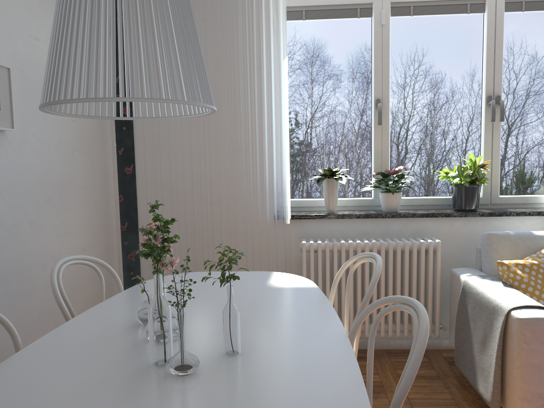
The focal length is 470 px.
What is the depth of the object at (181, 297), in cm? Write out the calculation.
Edges: (187, 249), (187, 375)
Real span ≈ 30.3 cm
Span in the image = 375 - 249 = 126 px
Distance from the camera = focal length × real span / span in the image = 470 × 30.3 / 126 = 113.0 cm
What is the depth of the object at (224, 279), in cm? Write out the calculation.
Edges: (237, 250), (227, 354)
Real span ≈ 28.2 cm
Span in the image = √((237 - 227)² + (354 - 250)²) = 104 px
Distance from the camera = focal length × real span / span in the image = 470 × 28.2 / 104 = 127.4 cm
